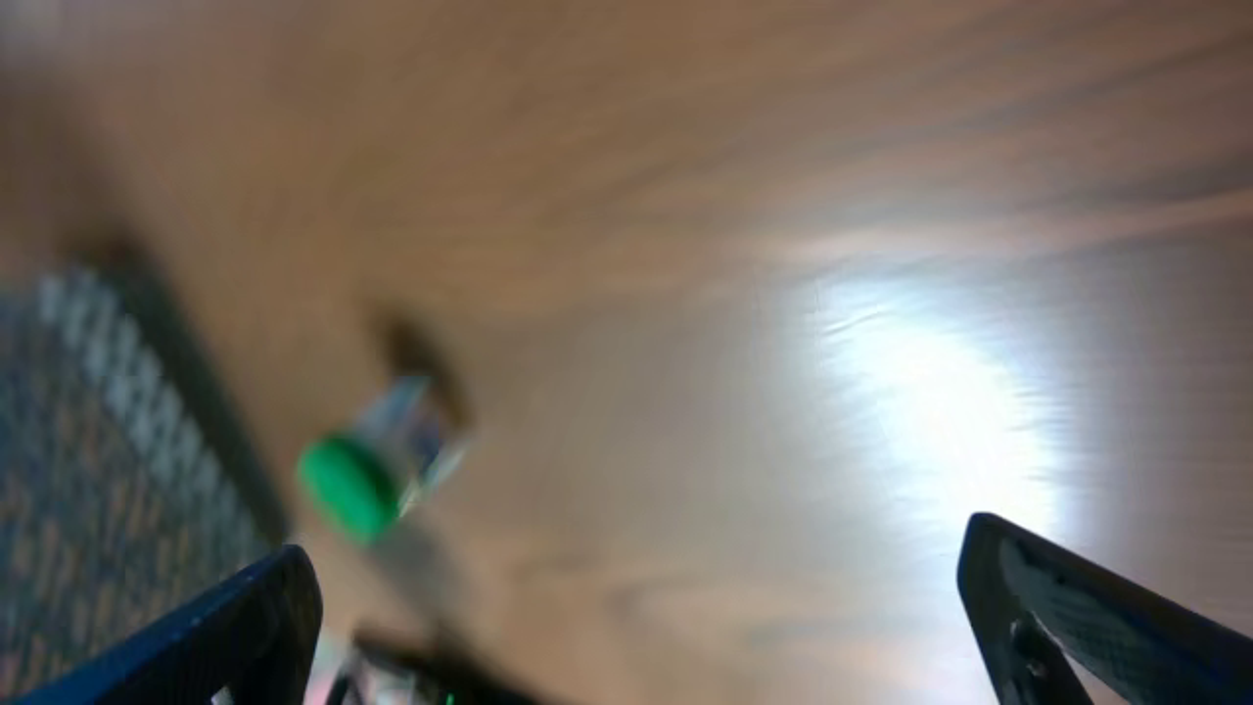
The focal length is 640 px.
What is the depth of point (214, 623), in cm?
7.1
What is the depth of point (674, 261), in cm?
27.4
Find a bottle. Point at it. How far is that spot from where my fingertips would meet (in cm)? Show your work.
Where the fingertips would meet: pixel (619, 583), depth: about 9.5 cm
Bottle: pixel (376, 467), depth: about 36.5 cm
Ahead = object depth - fingertip depth = 36.5 - 9.5 = 27.0 cm
Right of the fingertips: about -14.0 cm
Down from the fingertips: about 3.3 cm
Distance = sqrt(ahead^2 + right^2 + down^2) = sqrt(27.0^2 + (-14.0)^2 + 3.3^2) = 30.6 cm
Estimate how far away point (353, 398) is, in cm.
46.3
